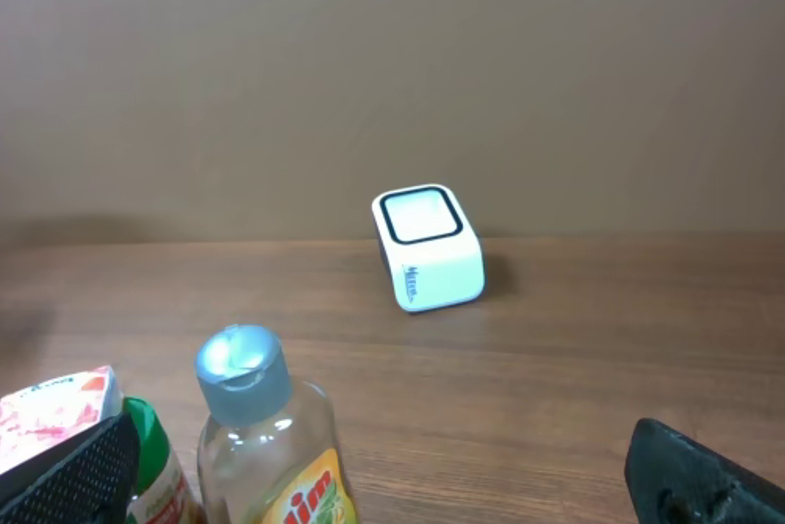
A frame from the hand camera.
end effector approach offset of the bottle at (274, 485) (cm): 6.2
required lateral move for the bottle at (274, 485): left
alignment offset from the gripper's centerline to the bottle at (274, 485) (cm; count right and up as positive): (-4.0, -8.3)
